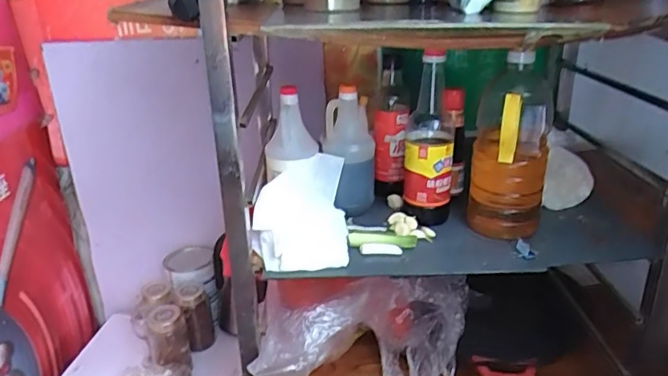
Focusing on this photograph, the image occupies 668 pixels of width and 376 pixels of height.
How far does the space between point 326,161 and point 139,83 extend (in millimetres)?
601

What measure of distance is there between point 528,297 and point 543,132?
452 millimetres

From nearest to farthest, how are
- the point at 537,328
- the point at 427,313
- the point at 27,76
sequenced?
the point at 427,313 < the point at 537,328 < the point at 27,76

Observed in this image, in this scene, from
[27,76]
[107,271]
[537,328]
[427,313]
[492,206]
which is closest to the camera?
[492,206]

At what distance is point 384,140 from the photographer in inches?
35.78

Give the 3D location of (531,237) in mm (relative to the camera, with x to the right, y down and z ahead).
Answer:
(300, 75, 821)

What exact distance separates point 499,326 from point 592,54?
56.9 cm

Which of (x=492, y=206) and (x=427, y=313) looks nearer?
(x=492, y=206)

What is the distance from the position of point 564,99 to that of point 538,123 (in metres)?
0.36

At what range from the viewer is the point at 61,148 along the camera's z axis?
126.3 cm

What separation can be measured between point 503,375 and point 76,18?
3.646ft

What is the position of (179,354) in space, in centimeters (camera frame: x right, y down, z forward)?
(-32.8, 35.4, 114.8)

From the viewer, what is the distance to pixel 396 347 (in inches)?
38.50

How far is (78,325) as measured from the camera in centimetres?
134.1

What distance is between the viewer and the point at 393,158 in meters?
0.91

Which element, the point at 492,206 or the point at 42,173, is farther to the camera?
the point at 42,173

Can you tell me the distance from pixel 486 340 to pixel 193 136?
77.9cm

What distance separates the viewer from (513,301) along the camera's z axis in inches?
42.79

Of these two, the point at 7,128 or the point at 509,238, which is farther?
the point at 7,128

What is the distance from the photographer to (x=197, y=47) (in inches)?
45.41

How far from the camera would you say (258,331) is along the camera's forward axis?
0.81m

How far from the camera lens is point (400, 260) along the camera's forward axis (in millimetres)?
764

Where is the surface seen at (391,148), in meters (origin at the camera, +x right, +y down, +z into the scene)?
(0.096, -0.067, 0.907)
